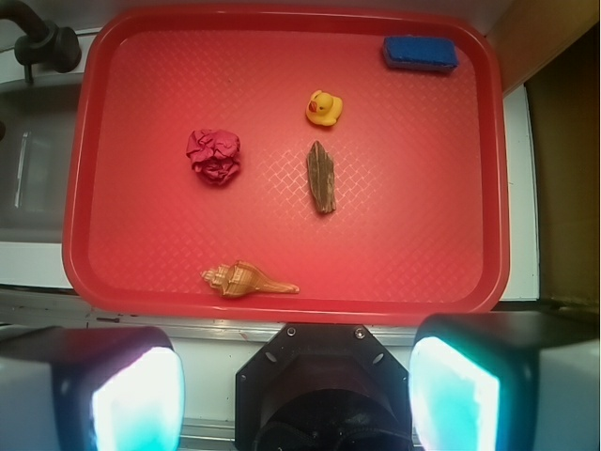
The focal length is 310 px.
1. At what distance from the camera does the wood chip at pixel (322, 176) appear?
28.5 centimetres
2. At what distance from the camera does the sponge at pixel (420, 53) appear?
29.6 centimetres
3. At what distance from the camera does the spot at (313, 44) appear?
31.0 centimetres
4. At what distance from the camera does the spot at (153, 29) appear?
31.0 centimetres
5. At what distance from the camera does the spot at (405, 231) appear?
29.1 centimetres
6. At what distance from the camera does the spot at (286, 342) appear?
26.6 centimetres
